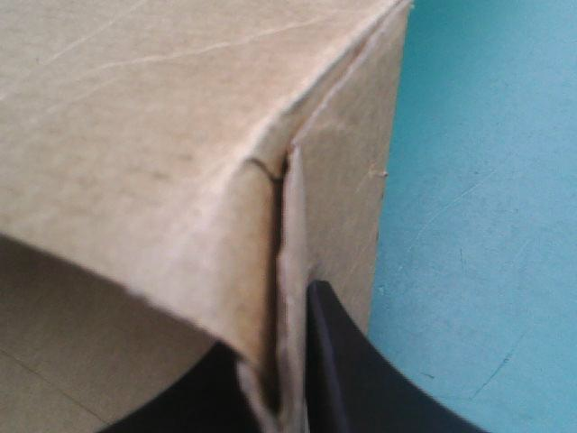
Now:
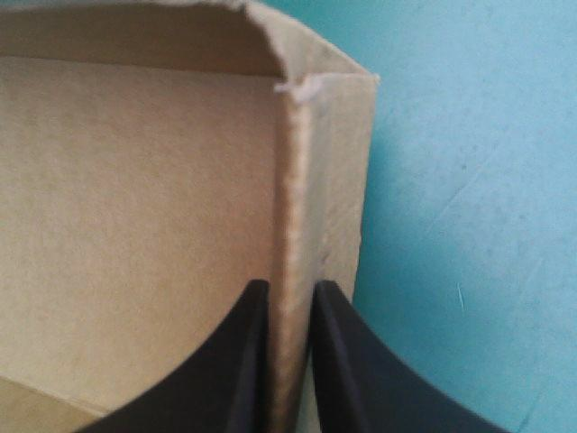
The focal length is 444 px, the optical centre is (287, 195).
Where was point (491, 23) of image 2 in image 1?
[503, 83]
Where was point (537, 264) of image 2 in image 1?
[524, 237]
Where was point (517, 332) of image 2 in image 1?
[505, 284]
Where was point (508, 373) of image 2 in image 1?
[495, 316]
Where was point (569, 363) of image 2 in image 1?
[546, 314]
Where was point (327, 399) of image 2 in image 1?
on the gripper
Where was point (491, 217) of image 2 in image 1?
[492, 201]
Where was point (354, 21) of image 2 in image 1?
[408, 69]
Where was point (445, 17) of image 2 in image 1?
[471, 76]
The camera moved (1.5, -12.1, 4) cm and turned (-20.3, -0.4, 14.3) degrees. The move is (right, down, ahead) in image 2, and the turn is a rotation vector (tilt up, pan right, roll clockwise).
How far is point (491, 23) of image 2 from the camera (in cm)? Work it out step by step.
In image 1: (503, 83)
Lens distortion: small
Corrected for the turn = (503, 83) rotated by (20.3, 0.4, -14.3) degrees = (487, -175)
Disparity in y = -175 − 23 = -198 px
Pixels from centre = -175 − 195 = -370 px
Depth = (focal length × move down − pixels from centre × move ahead) / disparity = (444 × (-12.1) − (-370) × 4) / (-198) = (-5372.4 − (-1480)) / (-198) = -3892.4 / (-198) = 19.7 cm
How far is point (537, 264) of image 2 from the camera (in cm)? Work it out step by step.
In image 1: (524, 237)
Lens distortion: small
Corrected for the turn = (524, 237) rotated by (20.3, 0.4, -14.3) degrees = (524, 13)
Disparity in y = 13 − 264 = -251 px
Pixels from centre = 13 − 195 = -182 px
Depth = (focal length × move down − pixels from centre × move ahead) / disparity = (444 × (-12.1) − (-182) × 4) / (-251) = (-5372.4 − (-728)) / (-251) = -4644.4 / (-251) = 18.5 cm
